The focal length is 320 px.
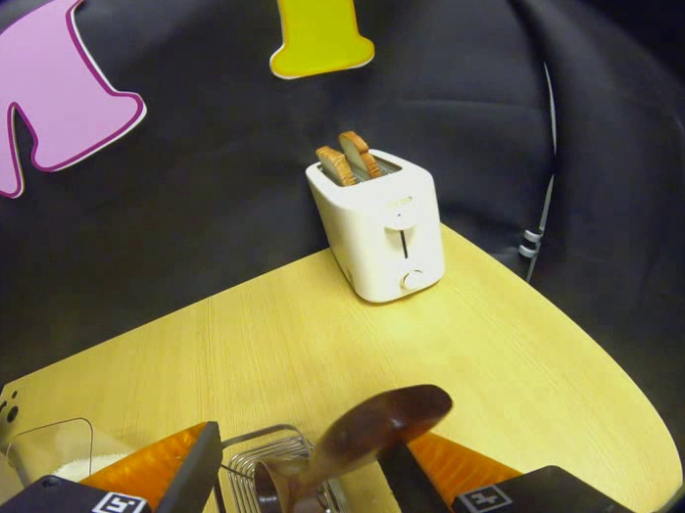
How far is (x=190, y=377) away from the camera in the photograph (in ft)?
1.162

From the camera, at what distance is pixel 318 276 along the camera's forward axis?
488mm

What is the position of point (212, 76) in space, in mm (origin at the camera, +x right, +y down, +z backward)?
(-135, -246, -290)

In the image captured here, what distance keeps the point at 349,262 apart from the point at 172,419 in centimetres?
31.5

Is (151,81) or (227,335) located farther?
(227,335)

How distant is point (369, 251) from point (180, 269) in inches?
11.69

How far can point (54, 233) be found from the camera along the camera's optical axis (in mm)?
287

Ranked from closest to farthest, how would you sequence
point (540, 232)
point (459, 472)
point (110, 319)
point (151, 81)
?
1. point (459, 472)
2. point (151, 81)
3. point (110, 319)
4. point (540, 232)

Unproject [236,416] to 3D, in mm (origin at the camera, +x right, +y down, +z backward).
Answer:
(-112, 201, -292)

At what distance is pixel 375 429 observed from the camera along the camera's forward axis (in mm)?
93

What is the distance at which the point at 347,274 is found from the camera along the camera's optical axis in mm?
421

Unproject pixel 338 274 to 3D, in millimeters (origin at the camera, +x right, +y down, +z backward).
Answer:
(-6, 31, -479)

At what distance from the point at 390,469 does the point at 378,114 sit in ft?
1.568

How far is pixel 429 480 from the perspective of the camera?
79 mm

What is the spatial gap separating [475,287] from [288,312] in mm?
260

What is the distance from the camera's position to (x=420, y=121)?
45.3 cm

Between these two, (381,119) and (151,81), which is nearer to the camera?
(151,81)

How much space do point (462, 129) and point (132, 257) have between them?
566 mm

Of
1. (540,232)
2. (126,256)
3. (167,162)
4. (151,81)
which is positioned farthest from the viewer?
(540,232)

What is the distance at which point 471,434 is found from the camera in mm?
227

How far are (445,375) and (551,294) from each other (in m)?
0.444

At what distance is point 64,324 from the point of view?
0.378m

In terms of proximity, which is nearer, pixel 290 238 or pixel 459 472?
pixel 459 472
